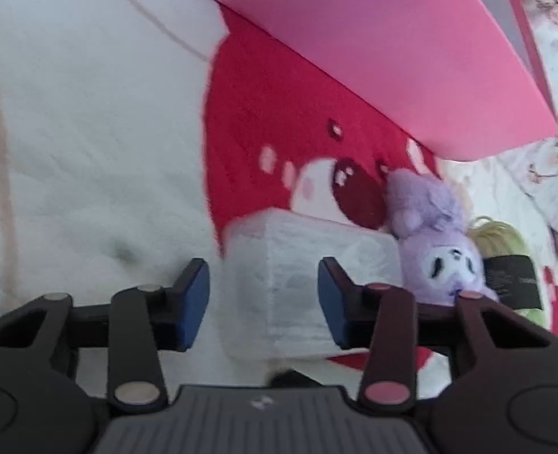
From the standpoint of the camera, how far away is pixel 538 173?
0.509 m

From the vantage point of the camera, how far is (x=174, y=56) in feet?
0.579

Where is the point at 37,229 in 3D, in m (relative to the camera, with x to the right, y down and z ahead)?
(-0.076, 0.003, 0.120)

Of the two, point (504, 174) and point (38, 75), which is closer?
point (38, 75)

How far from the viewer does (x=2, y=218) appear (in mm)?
112

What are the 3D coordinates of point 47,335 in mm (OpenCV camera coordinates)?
(-46, 23, 76)

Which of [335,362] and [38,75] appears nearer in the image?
[38,75]

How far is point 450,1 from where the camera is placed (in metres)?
0.185

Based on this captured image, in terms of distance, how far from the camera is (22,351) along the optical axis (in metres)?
0.068

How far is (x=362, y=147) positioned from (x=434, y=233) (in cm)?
7.1

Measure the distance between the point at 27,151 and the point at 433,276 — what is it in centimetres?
21.8

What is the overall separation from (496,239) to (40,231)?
0.994 feet

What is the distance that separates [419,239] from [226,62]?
0.493 feet

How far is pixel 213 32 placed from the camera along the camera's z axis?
19.8 cm

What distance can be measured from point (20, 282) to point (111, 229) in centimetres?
3.8

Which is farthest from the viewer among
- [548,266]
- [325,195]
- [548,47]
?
[548,266]

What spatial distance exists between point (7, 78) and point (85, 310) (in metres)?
0.089

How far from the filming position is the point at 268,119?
0.210 meters

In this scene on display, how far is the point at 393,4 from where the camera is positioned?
0.194 m

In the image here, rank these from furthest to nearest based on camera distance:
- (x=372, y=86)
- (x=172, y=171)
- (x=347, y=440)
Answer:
(x=372, y=86) > (x=172, y=171) > (x=347, y=440)

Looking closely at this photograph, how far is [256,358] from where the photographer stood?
0.154 metres

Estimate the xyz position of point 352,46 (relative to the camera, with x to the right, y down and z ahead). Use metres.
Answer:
(0.044, -0.104, 0.230)

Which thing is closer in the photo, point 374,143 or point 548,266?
point 374,143
